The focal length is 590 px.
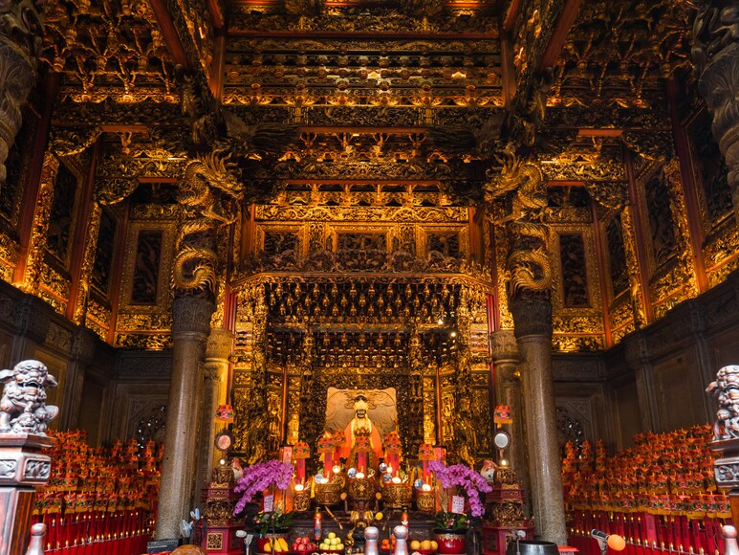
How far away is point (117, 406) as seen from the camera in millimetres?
11548

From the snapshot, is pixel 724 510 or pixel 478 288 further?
pixel 478 288

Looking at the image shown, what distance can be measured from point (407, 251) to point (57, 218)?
6437mm

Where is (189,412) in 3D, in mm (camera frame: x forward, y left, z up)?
(8266, 2547, -1916)

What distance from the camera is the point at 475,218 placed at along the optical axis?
12.3 m

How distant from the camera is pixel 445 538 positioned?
8612mm

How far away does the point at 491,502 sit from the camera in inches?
326

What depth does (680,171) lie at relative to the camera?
9.82 m

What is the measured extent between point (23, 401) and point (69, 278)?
27.8 ft

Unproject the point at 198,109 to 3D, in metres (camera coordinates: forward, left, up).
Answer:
(8.13, 2.38, 2.34)

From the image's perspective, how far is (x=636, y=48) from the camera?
829 centimetres

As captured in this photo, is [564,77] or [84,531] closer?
[84,531]

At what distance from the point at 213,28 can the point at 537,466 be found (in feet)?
26.7

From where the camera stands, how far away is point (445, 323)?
11979 mm

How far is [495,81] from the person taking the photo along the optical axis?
30.3 feet

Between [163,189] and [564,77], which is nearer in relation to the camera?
[564,77]

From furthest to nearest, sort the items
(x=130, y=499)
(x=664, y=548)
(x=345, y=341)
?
(x=345, y=341) → (x=130, y=499) → (x=664, y=548)

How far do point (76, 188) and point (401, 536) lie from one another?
10.2 meters

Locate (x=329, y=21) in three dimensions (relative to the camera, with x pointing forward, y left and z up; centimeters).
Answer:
(972, 67, 424)

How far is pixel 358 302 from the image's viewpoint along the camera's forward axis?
1127cm

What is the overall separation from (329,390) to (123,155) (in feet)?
21.0

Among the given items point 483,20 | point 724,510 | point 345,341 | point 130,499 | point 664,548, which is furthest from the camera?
point 345,341

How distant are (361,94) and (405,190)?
143 inches
